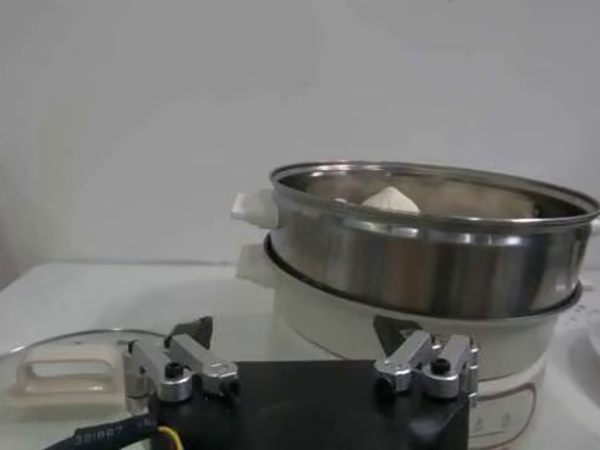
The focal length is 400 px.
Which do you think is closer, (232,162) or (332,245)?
(332,245)

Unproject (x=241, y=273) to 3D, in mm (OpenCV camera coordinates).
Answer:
(-58, 48, 394)

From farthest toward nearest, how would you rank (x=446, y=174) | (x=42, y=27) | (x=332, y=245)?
(x=42, y=27) > (x=446, y=174) > (x=332, y=245)

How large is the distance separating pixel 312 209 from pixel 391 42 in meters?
0.47

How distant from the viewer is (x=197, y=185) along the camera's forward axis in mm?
694

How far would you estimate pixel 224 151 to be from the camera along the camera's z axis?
26.83 inches

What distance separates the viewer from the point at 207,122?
0.66 m

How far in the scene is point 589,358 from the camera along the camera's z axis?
20.45 inches

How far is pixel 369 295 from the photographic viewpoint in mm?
296

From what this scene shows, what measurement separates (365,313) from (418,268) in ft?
0.17

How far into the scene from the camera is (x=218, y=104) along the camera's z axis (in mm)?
657

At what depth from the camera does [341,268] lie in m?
0.30

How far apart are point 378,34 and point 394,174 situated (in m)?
0.28

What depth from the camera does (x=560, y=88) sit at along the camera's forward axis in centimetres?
70.6

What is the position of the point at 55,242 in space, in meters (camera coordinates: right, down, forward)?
(-0.444, 0.032, 0.697)

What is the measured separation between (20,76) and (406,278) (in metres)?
0.67

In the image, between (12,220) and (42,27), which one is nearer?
(42,27)

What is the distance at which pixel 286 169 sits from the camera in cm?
44.2

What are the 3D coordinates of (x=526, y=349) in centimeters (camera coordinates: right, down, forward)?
(17.2, 9.4, 31.4)

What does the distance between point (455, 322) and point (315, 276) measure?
0.347 ft

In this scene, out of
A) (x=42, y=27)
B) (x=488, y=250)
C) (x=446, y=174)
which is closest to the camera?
(x=488, y=250)

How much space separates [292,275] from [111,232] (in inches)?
19.49

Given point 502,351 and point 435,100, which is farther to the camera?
point 435,100
